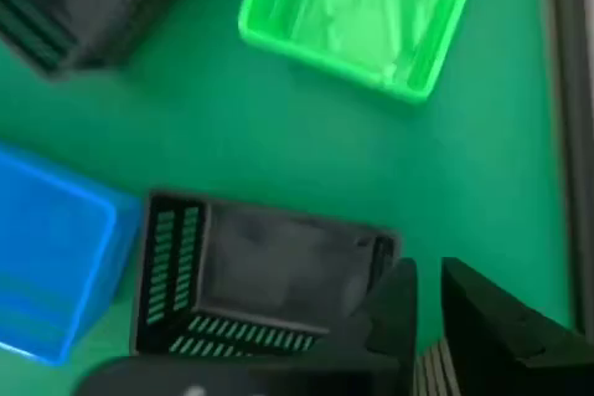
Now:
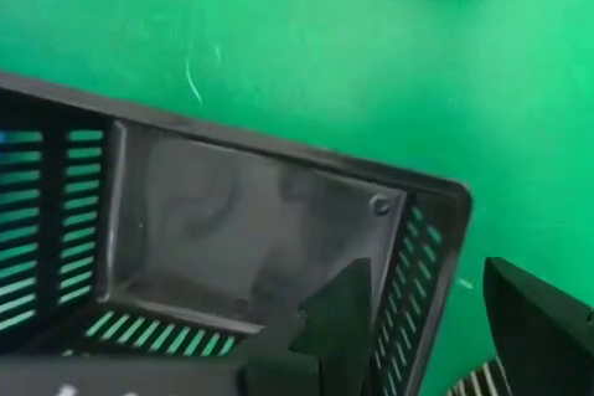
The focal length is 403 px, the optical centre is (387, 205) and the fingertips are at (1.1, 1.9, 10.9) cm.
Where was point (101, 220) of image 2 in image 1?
[195, 260]
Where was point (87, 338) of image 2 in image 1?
[190, 330]
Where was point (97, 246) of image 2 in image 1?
[192, 275]
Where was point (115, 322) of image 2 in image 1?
[203, 321]
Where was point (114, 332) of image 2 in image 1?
[204, 326]
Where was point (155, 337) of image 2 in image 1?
[228, 329]
